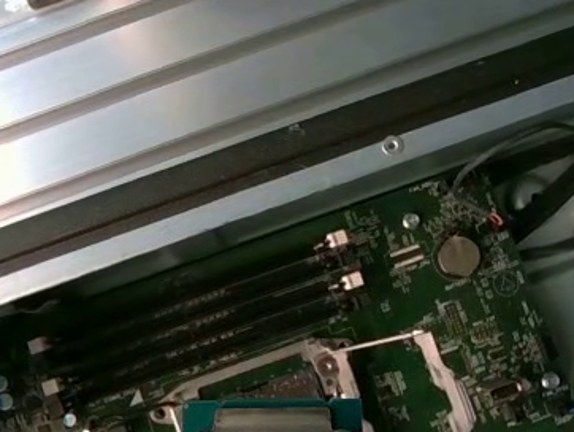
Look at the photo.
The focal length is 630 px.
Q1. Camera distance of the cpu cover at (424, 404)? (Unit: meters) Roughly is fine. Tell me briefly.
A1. Around 0.30 meters.

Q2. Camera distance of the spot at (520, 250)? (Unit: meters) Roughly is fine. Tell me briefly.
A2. Around 0.33 meters.

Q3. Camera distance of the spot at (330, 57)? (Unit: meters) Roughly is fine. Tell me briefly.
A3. Around 0.33 meters.

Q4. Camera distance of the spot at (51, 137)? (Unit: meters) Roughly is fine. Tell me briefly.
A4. Around 0.32 meters.

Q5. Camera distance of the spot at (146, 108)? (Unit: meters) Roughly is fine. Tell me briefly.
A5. Around 0.32 meters.

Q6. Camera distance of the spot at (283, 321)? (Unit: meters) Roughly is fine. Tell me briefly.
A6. Around 0.30 meters.

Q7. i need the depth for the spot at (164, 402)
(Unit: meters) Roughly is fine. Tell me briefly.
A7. 0.29 meters or so.

